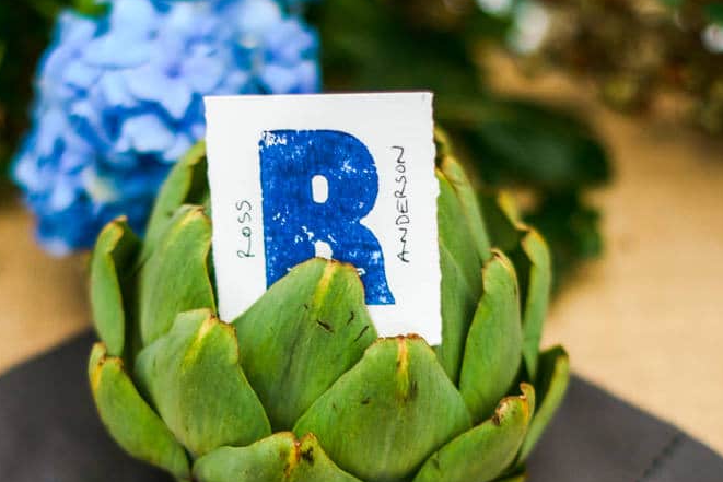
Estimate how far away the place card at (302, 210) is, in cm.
52.7
